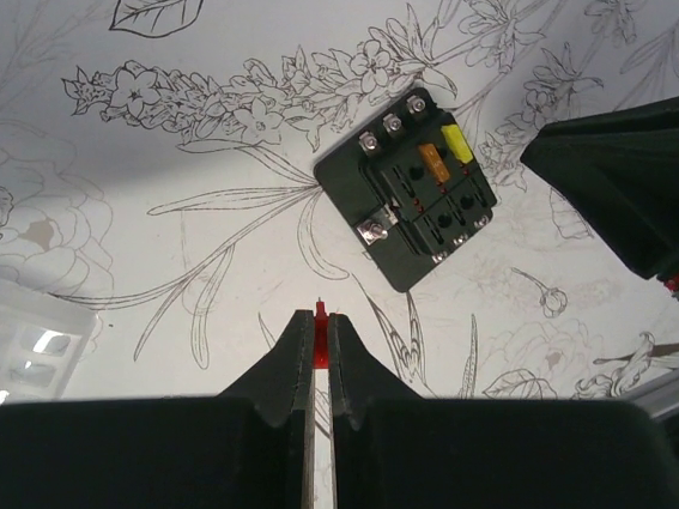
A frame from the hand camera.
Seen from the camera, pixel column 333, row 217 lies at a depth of 24.0cm.
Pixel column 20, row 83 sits 18.3cm from the camera.
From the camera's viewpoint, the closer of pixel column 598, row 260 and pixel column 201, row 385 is pixel column 201, row 385.
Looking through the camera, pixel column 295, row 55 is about 21.5cm away.
